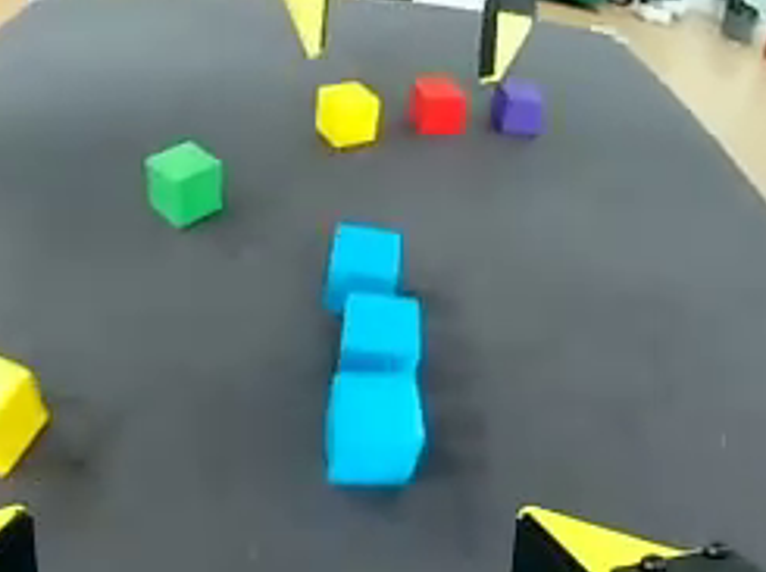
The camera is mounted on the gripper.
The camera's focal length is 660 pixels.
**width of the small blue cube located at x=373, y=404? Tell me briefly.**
3.3 cm

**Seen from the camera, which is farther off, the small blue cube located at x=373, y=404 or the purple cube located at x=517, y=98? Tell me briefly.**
The purple cube is further away.

